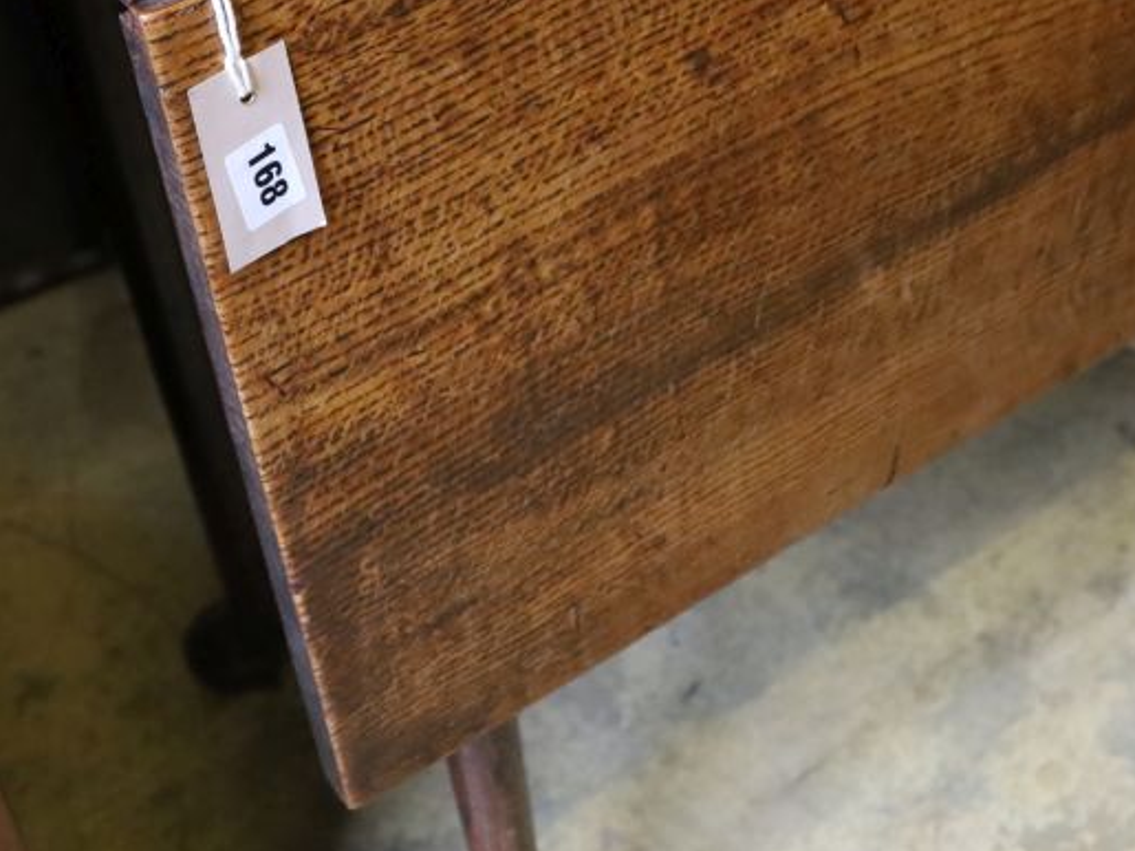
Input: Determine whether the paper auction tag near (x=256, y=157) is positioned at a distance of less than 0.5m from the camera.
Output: No
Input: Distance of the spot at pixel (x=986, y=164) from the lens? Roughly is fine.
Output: 1.4m, roughly.
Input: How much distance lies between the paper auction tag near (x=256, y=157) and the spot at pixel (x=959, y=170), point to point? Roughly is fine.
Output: approx 0.3m
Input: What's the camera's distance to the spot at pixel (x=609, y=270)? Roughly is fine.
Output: Depth: 1.3m.
